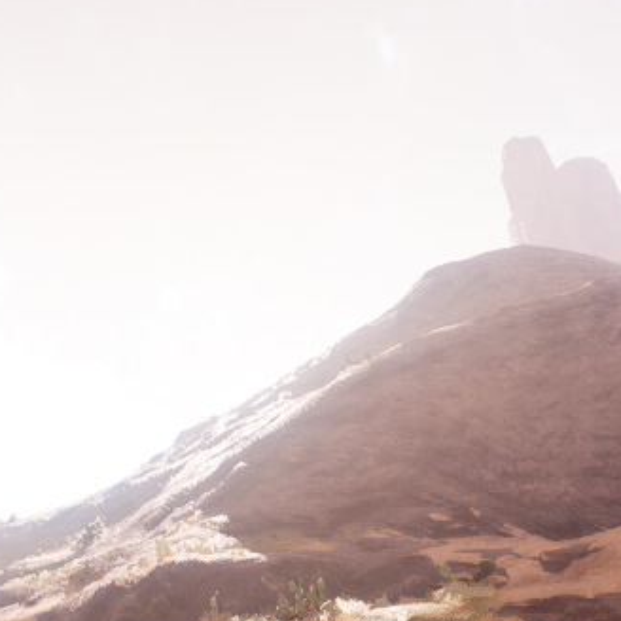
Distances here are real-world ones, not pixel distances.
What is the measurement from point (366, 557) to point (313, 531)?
6.59 ft

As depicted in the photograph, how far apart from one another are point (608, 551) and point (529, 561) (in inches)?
45.5

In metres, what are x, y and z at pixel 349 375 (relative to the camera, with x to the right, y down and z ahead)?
(1.14, 2.20, 19.24)

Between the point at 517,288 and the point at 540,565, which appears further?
the point at 517,288

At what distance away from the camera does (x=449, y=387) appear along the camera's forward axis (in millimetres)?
16996

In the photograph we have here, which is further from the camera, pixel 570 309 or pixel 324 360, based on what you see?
pixel 324 360

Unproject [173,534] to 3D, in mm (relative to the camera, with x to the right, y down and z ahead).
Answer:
(-3397, 5581, 14114)

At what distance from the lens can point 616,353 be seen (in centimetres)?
1661

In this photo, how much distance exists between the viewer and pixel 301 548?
11261 mm

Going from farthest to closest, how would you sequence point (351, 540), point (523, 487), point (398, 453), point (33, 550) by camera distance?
point (33, 550) > point (398, 453) > point (523, 487) > point (351, 540)

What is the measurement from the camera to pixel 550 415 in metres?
15.4

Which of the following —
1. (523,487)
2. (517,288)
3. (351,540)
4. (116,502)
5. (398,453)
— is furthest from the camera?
(517,288)

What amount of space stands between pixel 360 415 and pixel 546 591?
9588mm

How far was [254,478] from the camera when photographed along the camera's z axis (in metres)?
15.6

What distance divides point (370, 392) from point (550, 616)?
11.1 m

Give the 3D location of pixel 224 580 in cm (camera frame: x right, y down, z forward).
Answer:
(-153, 479, 1011)

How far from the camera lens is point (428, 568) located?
31.6 feet

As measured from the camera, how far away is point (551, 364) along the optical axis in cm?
1680

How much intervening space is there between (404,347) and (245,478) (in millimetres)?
7491

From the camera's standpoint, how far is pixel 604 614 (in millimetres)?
6459

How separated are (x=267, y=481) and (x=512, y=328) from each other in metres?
8.65

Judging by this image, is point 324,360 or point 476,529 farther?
point 324,360

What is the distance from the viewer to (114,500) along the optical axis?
2753cm
